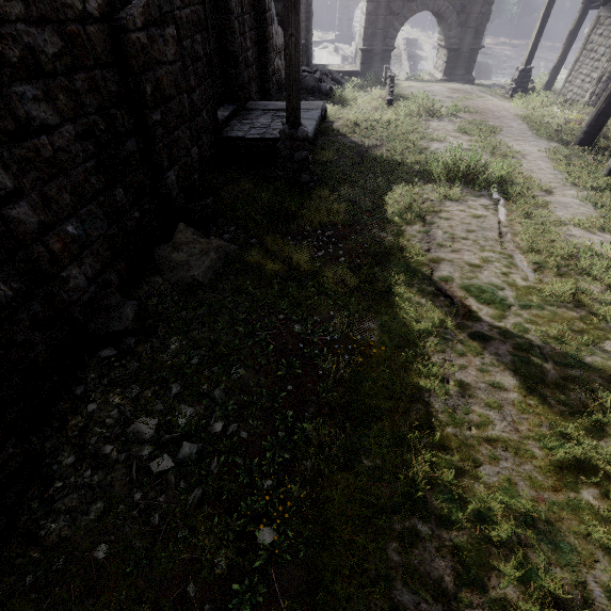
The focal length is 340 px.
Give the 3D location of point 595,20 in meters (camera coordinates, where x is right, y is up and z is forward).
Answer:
(11.90, 11.70, 14.60)

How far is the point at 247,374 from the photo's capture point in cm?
396

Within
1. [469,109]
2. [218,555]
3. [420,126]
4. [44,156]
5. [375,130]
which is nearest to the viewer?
[218,555]

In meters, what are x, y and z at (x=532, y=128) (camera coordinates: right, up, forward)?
(6.72, 5.24, 10.42)

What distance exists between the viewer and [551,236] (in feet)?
19.2

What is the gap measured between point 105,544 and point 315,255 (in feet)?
14.2

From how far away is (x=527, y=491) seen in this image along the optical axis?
116 inches

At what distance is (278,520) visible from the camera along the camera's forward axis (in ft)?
9.24

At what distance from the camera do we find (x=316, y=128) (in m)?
9.23

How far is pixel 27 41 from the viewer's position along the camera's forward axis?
3.10 metres

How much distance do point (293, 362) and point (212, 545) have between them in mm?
1939

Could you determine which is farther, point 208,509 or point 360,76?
point 360,76

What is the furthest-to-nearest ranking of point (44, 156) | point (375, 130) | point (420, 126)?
point (375, 130) → point (420, 126) → point (44, 156)

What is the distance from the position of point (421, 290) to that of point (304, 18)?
2499 cm

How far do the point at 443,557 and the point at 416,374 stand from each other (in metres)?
1.68

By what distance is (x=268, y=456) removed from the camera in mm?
3233

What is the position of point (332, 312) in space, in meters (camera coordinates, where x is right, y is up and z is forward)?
(0.35, -0.10, 4.56)

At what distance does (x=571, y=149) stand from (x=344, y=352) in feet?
31.5

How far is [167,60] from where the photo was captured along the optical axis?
513 cm

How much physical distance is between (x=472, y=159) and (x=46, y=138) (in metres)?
7.51

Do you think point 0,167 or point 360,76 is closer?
point 0,167

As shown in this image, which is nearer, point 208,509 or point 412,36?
point 208,509

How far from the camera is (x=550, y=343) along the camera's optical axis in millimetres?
4176
